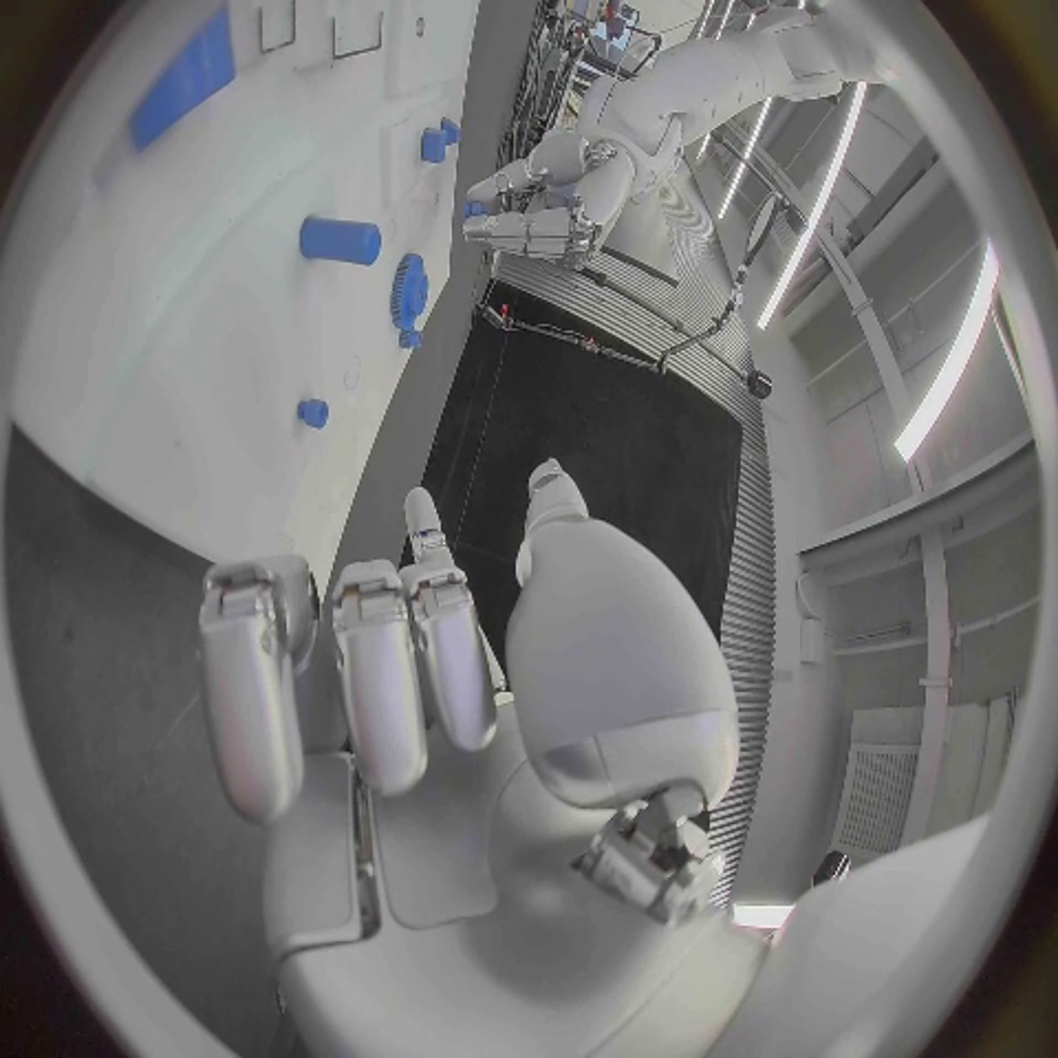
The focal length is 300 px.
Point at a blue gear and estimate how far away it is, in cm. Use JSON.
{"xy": [408, 296], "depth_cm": 24.0}
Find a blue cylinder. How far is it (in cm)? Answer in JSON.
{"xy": [331, 241], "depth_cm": 9.6}
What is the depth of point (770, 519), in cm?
140.6
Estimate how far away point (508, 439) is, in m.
1.14
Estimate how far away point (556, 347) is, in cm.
117.6
